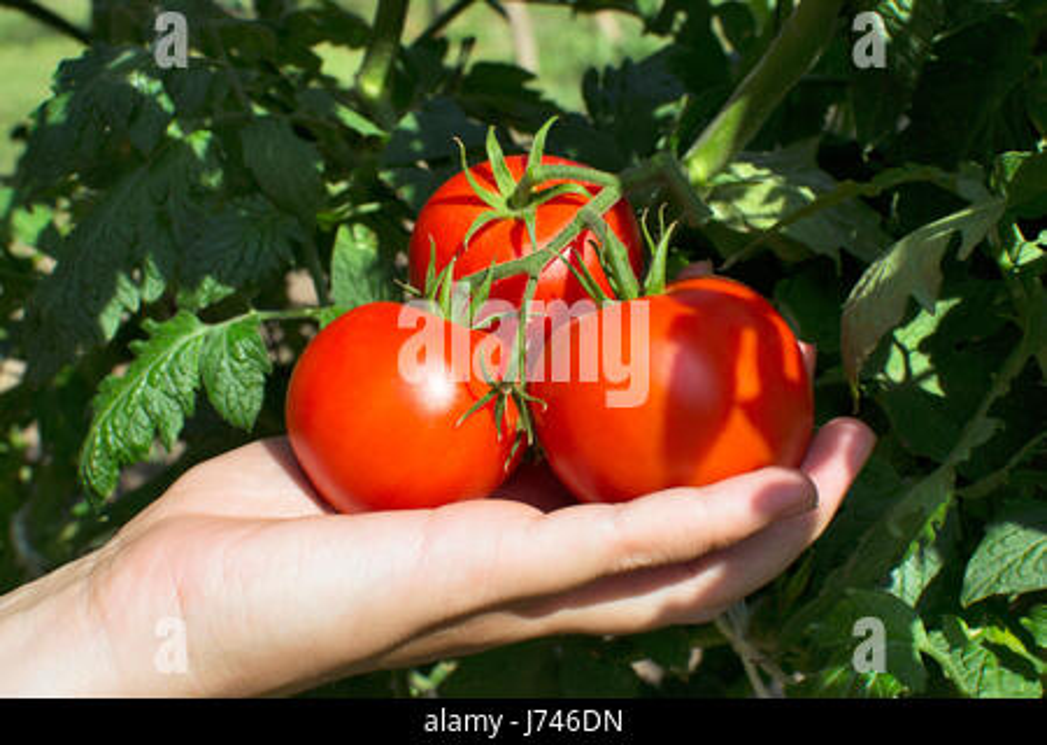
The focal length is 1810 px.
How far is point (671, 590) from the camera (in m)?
0.44
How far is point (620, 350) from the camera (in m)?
0.43
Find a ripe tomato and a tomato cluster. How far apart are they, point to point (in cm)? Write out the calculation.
Ripe tomato: at (675, 392), depth ≈ 43.0 cm
Tomato cluster: at (566, 380), depth ≈ 43.6 cm
Gap in the image plane ≈ 2.6 cm
Depth gap = 43.6 - 43.0 = 0.6 cm
Straight-line distance = sqrt(gap in the image plane^2 + depth gap^2) = sqrt(2.6^2 + 0.6^2) = 2.7 cm
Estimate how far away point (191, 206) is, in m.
0.51
